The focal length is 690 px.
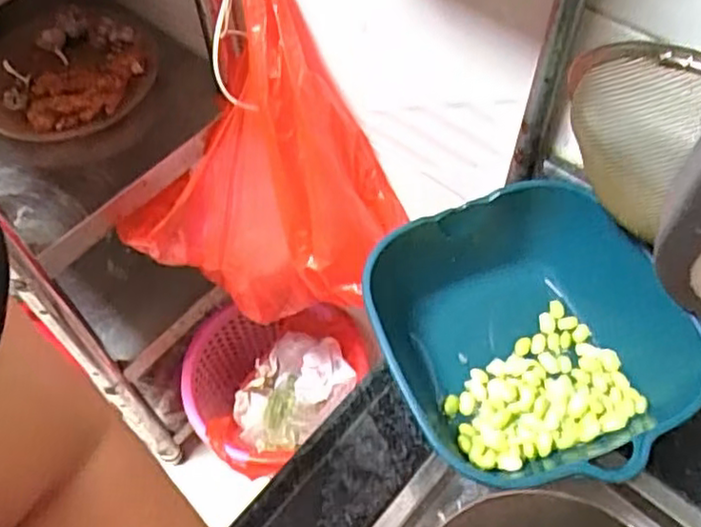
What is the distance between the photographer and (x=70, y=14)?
808mm

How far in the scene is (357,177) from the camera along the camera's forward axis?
2.208ft

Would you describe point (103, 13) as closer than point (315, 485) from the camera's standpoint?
No

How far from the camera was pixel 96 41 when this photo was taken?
32.27 inches

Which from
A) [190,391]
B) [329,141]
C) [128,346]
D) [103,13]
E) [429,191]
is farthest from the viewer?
[190,391]

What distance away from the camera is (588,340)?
0.49 meters

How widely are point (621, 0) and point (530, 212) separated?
144 mm

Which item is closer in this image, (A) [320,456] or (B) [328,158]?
(A) [320,456]

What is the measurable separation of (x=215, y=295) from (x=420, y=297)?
1.767 ft

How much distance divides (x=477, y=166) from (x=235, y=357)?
63.8cm

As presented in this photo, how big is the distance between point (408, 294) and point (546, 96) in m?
0.17

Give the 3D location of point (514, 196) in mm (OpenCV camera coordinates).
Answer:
(112, -46, 472)

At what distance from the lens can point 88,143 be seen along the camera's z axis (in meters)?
0.75

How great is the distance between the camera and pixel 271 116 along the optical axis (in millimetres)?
611

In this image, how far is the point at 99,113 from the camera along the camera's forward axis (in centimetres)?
74.9

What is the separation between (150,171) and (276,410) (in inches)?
19.10

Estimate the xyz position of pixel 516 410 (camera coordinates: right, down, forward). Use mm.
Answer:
(107, 94, 455)

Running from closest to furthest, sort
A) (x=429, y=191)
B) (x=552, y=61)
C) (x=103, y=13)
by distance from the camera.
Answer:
(x=552, y=61), (x=429, y=191), (x=103, y=13)

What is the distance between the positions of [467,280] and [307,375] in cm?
62.6

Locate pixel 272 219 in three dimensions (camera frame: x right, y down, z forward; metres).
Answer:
(-0.083, -0.047, 0.722)

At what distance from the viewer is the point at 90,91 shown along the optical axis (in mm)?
751

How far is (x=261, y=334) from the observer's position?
1.16 metres
